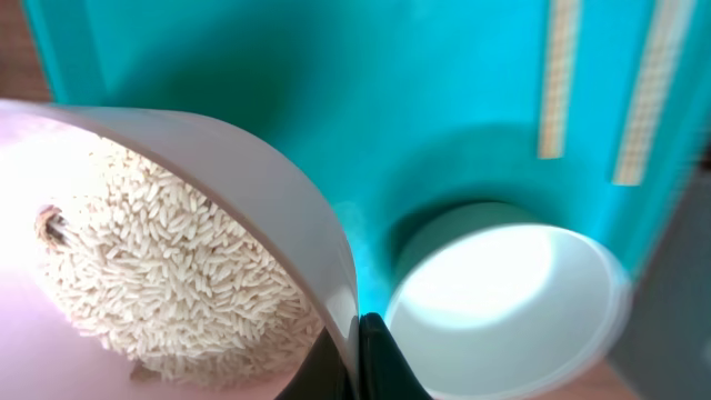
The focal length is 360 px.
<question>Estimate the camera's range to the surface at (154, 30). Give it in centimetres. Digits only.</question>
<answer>15.3</answer>
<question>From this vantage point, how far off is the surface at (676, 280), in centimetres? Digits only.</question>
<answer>21.6</answer>
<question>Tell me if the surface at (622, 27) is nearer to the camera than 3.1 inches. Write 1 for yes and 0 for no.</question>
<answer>0</answer>
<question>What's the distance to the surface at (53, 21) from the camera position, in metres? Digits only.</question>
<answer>0.144</answer>
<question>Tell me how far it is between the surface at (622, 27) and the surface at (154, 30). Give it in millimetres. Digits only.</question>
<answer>203</answer>
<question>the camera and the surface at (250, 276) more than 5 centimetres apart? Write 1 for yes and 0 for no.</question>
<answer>1</answer>
